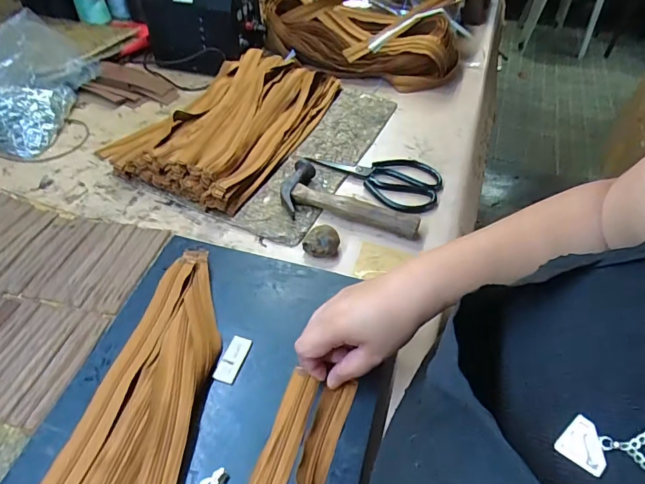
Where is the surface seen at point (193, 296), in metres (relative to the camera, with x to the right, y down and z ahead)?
(-0.141, 0.060, 0.462)

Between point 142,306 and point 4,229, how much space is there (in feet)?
0.844

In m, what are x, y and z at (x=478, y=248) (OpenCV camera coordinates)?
(0.143, 0.006, 0.385)

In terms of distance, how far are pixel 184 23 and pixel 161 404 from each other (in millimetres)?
679

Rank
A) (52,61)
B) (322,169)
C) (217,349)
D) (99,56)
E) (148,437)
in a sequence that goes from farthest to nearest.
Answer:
(99,56) > (52,61) > (322,169) > (217,349) > (148,437)

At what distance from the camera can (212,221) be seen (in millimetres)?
580

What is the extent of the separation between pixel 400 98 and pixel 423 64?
0.250ft

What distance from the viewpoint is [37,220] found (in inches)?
22.48

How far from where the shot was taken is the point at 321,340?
37.4cm

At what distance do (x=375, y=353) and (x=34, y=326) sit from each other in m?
0.384

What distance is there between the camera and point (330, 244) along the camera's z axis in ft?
1.736

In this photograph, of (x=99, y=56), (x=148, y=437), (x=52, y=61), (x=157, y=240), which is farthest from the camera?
(x=99, y=56)

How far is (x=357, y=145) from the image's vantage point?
2.286 feet

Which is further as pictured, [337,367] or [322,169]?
[322,169]

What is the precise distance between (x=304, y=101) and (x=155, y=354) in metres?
0.494

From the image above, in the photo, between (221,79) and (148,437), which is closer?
(148,437)

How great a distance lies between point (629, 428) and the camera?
7.20 inches

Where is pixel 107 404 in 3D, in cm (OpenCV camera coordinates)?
(-20.4, 15.4, 39.8)

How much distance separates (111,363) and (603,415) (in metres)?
0.418

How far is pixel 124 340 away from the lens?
17.31 inches

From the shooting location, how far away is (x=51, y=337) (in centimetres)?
46.2

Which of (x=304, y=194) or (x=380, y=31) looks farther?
(x=380, y=31)

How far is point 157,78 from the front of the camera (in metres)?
0.809
